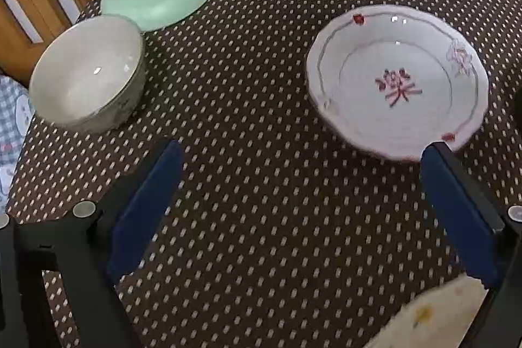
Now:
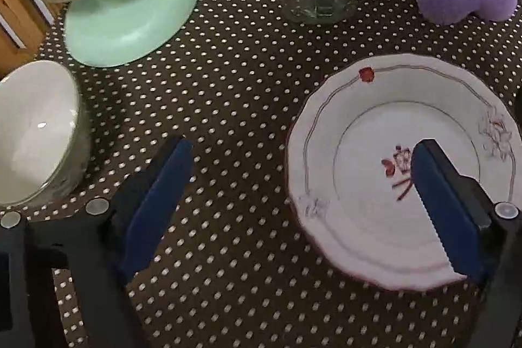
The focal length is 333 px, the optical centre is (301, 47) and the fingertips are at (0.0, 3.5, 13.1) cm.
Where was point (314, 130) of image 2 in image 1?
[324, 54]
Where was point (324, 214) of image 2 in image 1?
[337, 108]
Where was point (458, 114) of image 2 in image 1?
[430, 48]
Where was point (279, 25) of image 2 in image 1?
out of view
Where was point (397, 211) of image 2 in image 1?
[390, 113]
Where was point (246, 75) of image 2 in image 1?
[265, 29]
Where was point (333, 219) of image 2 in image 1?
[344, 112]
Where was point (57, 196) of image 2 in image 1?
[116, 119]
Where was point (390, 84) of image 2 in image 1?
[376, 26]
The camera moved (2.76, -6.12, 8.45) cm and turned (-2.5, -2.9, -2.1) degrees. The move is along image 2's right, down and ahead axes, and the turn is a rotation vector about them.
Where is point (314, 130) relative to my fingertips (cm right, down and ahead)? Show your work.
In image 1: (324, 54)
Lens distortion: small
With the camera's turn undone = (324, 54) rotated by (2.5, 2.9, 2.1) degrees = (341, 41)
Parallax in y = 41 - 130 = -89 px
Pixels from centre = 41 - 47 = -6 px
Depth = (focal length * move down - pixels from centre * move ahead) / parallax = (333 * (-6.12) - (-6) * 8.45) / (-89) = (-2037.96 - (-50.7)) / (-89) = -1987.26 / (-89) = 22.3 cm
Right of the camera = (x - centre x) * depth / focal length = (314 - 301) * 22.3 / 333 = 0.9 cm
Down from the camera = (y - centre y) * depth / focal length = (130 - 47) * 22.3 / 333 = 5.6 cm
From the fingertips = (right, down, depth) - fingertips = (0.9, 5.6, 22.3) - (0.0, 3.5, 13.1) = (0.9, 2.1, 9.2) cm
If I closed now, would that point be between the fingertips? no
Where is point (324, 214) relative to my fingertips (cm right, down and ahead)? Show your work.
In image 1: (337, 108)
Lens distortion: too large to triangulate
Depth by eye ~ 18.6 cm
Right of the camera ~ 1.4 cm
Down from the camera ~ 10.2 cm
From the fingertips = (right, down, depth) - fingertips = (1.4, 10.2, 18.6) - (0.0, 3.5, 13.1) = (1.4, 6.7, 5.5) cm
If I closed now, would that point be between the fingertips? no
